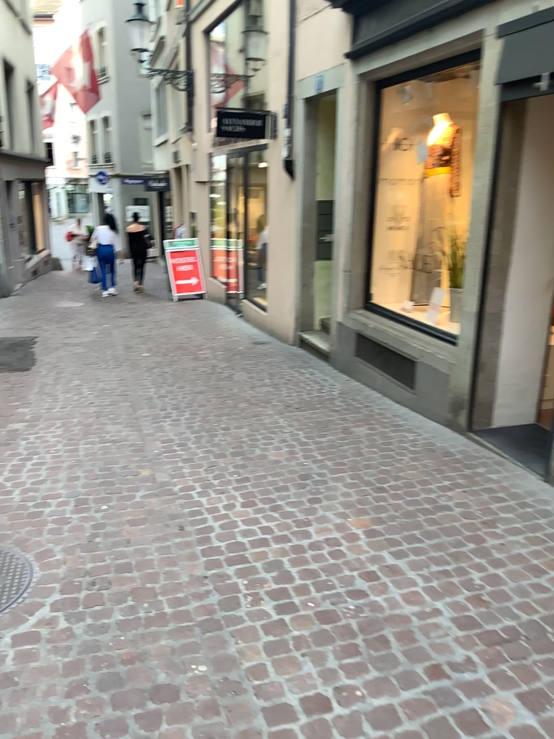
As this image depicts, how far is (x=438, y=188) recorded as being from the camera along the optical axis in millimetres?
4707

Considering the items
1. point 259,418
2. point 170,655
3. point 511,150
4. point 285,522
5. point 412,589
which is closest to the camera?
point 170,655

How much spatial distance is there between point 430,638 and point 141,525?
1545 mm

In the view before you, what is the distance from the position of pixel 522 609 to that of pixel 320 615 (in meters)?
0.79

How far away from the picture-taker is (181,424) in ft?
15.3

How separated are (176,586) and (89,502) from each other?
3.28 ft

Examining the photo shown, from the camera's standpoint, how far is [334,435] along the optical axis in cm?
438

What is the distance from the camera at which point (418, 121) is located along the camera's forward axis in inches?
190

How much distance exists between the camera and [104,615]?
2.42 meters

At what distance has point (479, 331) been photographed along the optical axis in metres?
4.09

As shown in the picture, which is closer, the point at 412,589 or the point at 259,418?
the point at 412,589

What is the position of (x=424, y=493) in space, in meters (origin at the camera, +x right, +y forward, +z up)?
(0.83, 3.41, -0.74)

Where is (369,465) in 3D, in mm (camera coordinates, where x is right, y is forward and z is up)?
(588, 3852, -650)

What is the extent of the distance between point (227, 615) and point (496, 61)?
338 centimetres

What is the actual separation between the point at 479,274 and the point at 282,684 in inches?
113

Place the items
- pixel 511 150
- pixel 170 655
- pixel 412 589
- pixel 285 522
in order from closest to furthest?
pixel 170 655, pixel 412 589, pixel 285 522, pixel 511 150

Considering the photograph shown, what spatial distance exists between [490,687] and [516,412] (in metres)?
2.61

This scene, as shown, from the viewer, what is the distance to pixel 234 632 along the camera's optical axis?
7.61 feet

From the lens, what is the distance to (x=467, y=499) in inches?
131

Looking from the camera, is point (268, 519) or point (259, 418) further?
point (259, 418)

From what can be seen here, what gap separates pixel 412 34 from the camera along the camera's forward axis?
172 inches

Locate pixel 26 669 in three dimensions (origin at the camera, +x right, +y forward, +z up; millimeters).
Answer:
(-866, 2123, -1069)
